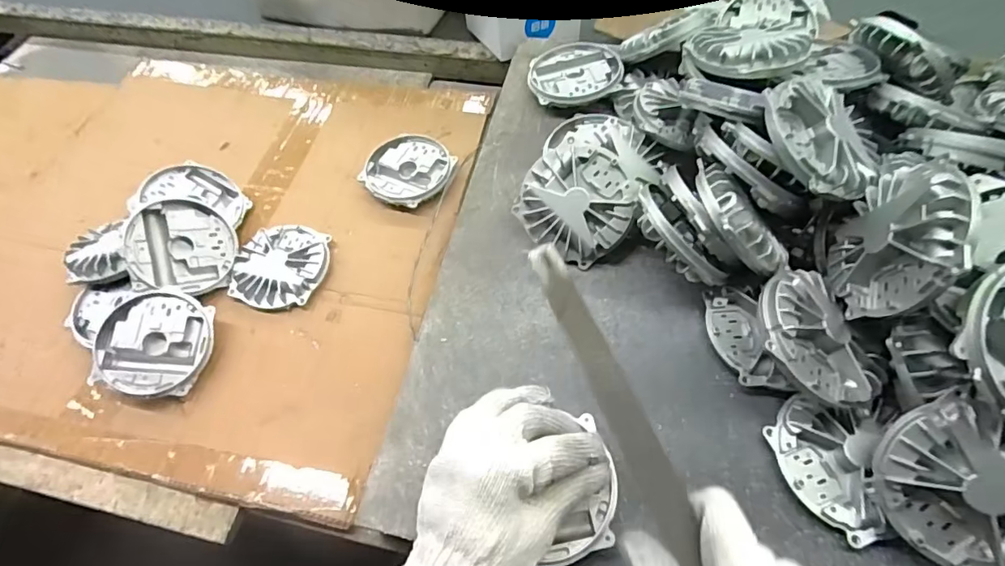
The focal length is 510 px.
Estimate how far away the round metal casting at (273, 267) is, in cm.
58.7
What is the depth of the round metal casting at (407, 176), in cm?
65.0
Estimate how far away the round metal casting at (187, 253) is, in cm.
57.5
